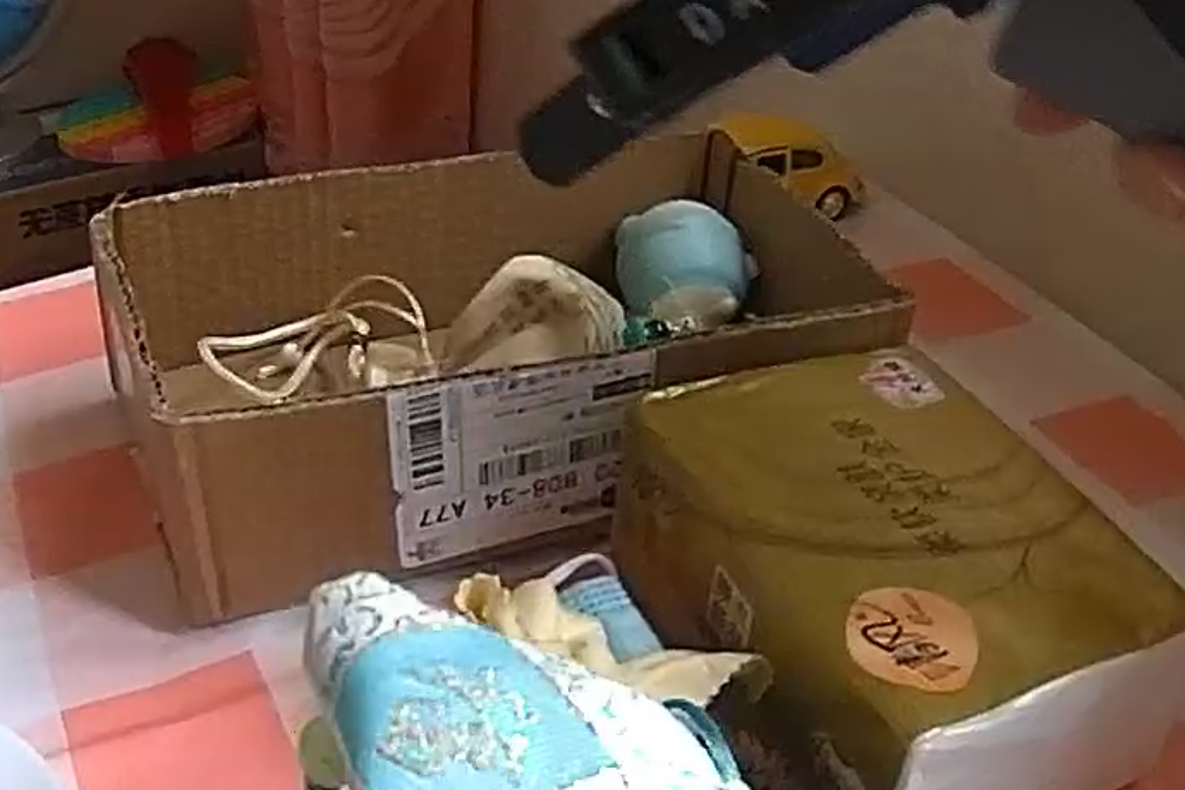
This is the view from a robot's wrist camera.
Q1. Would swinging the camera right bring the gold tissue package closer to the middle of the image?
A1. Yes

Q2. If arms enter from the left and right edges of the photo and the nearer arm always does the grasp, should the right arm take the gold tissue package?
A2. Yes

Q3. Someone directly in front of the camera, looking back at it, wants to face the brown cardboard box near (275, 500). Should they turn right or left?
A3. Right

